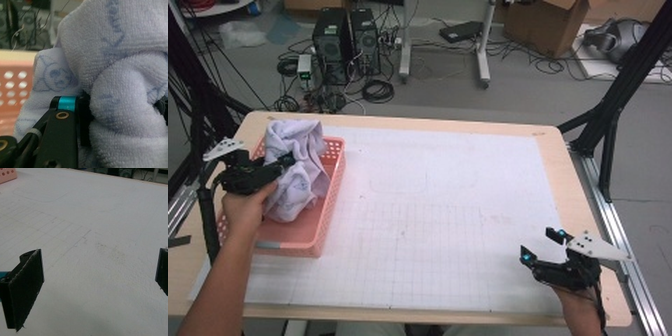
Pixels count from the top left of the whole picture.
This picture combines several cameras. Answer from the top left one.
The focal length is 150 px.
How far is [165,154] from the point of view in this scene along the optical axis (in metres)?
0.061

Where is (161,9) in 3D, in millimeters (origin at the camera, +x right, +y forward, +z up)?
(36, 66, 35)

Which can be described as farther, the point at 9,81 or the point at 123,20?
the point at 9,81

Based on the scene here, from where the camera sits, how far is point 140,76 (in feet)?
0.224

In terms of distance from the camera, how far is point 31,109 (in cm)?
10.0

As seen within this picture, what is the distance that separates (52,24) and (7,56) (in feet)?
5.288

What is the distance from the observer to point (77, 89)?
97 millimetres

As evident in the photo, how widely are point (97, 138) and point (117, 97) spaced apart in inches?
0.84

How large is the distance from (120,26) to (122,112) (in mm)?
38

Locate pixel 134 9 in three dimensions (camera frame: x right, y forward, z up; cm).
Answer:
(2.3, 6.6, 3.4)

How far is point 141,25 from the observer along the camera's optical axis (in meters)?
0.065

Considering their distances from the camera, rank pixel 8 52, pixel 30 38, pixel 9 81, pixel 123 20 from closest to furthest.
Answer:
pixel 123 20 < pixel 9 81 < pixel 8 52 < pixel 30 38

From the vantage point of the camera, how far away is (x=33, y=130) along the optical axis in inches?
2.84

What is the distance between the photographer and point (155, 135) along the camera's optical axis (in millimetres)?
64

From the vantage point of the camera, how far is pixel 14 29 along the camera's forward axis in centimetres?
141.6

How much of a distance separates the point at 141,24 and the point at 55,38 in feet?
5.642

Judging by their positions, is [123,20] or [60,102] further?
[60,102]
